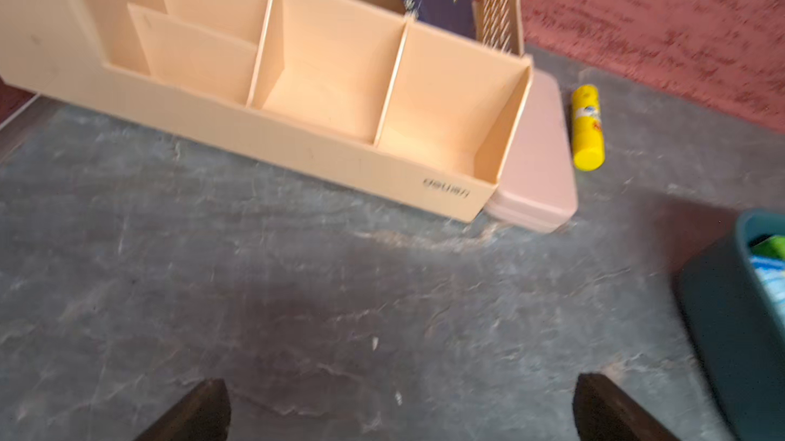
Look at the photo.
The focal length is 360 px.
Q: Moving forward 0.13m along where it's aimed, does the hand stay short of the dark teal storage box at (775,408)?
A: no
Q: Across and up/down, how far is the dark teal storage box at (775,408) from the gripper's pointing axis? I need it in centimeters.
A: right: 20.6cm, down: 10.3cm
